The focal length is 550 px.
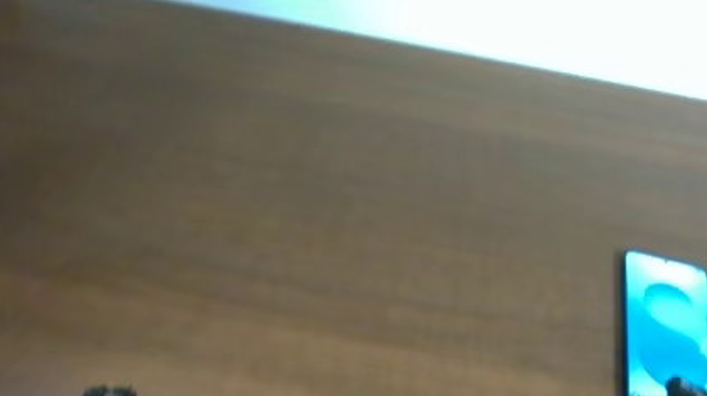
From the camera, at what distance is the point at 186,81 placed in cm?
59.9

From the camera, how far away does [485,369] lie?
1.269 feet

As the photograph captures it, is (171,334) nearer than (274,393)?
No

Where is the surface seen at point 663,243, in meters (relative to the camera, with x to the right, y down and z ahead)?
(0.287, 0.042, 0.477)

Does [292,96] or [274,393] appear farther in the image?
[292,96]

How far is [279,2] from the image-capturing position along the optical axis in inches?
27.38

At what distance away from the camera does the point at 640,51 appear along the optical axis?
0.630 m

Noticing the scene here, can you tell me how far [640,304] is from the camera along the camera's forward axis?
0.422 m

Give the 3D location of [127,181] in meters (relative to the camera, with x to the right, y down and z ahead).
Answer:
(-0.194, -0.014, 0.497)

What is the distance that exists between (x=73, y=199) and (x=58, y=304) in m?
0.104

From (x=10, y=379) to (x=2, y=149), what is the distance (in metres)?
0.233

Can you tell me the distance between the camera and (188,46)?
645 millimetres

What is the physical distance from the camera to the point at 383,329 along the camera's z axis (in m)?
0.406

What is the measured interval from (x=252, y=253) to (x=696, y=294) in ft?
1.216

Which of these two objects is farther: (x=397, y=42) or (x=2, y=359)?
(x=397, y=42)

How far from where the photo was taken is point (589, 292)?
43.7 cm

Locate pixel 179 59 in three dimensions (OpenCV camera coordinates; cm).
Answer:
(-18.7, -15.0, 62.7)

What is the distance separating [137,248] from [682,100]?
2.047 ft

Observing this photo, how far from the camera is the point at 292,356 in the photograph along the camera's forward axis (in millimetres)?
390

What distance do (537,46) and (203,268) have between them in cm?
47.2

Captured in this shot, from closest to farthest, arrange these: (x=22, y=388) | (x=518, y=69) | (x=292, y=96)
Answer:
(x=22, y=388), (x=292, y=96), (x=518, y=69)

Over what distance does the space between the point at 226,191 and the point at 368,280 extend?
15.3cm

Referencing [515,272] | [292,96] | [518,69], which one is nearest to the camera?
[515,272]
